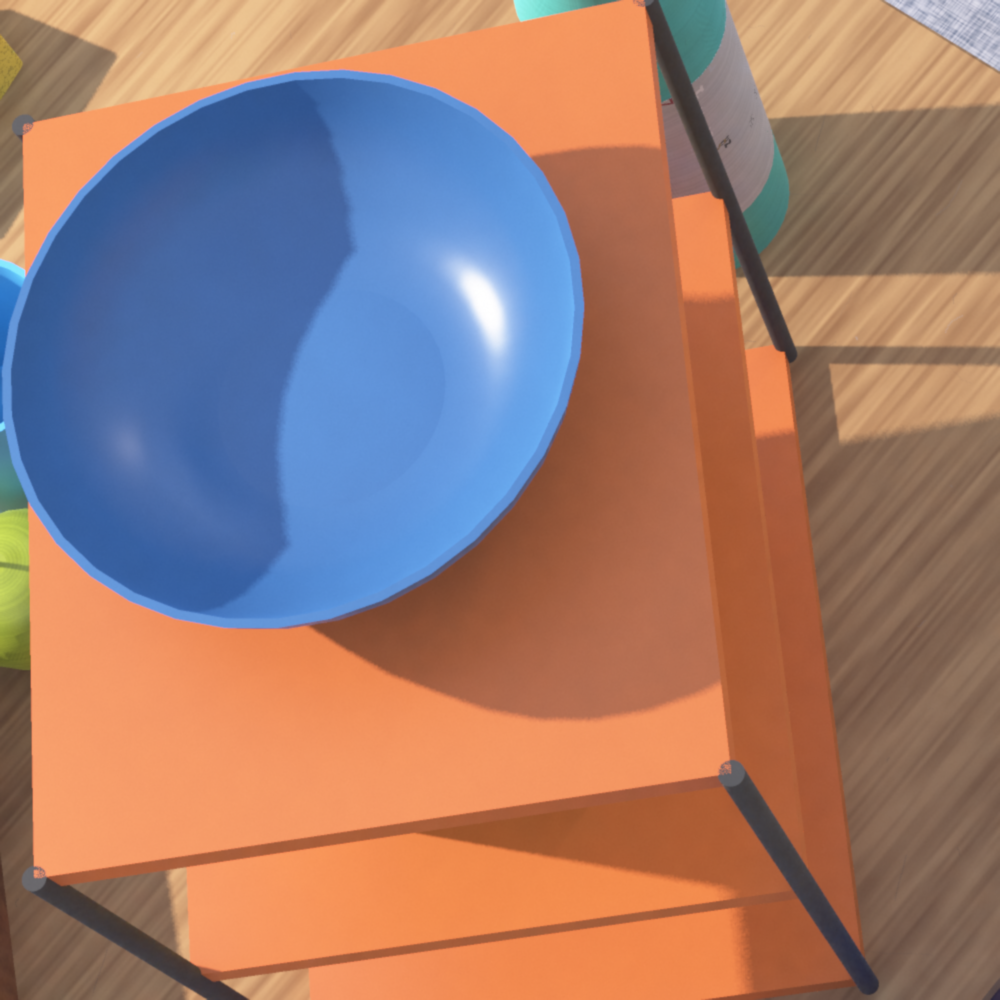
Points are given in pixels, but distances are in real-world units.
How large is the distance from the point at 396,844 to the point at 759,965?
0.580ft

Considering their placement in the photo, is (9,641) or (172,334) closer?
(172,334)

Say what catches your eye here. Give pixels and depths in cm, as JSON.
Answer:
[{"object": "bowl", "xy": [293, 350], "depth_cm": 95.6}]

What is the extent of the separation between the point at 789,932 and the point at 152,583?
1.148 feet

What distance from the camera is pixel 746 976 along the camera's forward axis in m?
1.135

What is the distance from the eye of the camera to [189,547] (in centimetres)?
92.7

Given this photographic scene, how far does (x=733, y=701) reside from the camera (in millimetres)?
1028

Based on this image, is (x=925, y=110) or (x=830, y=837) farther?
(x=925, y=110)

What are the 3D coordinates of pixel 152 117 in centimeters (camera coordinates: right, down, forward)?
(-12.0, -13.2, 100.8)

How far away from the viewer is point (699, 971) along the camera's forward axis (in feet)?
3.742

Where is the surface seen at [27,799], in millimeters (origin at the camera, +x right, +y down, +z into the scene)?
(-202, 128, 1255)

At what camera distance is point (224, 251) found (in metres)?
0.967

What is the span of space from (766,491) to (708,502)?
153mm

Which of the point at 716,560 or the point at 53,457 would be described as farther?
the point at 716,560

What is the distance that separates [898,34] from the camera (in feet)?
4.208

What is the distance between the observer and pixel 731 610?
1040 millimetres

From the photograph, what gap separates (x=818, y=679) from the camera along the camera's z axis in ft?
3.844

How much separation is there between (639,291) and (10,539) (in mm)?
396
